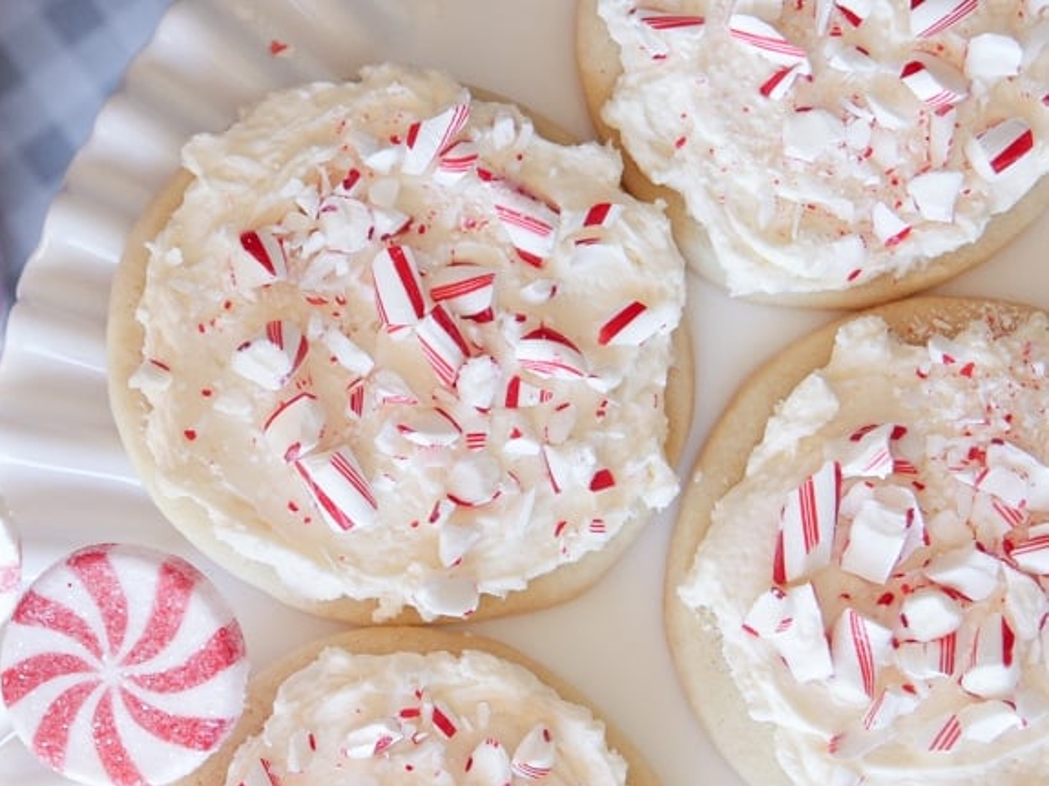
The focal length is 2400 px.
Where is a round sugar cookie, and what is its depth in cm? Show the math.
Location: (400, 351)
Edges: (121, 263), (679, 444)
Span in the image = √((679 - 121)² + (444 - 263)²) = 587 px
Real span ≈ 7.9 cm
Distance = focal length × real span / span in the image = 2400 × 7.9 / 587 = 32.3 cm
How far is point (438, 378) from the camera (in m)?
0.320
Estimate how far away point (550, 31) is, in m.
0.343
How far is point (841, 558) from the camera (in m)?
0.321
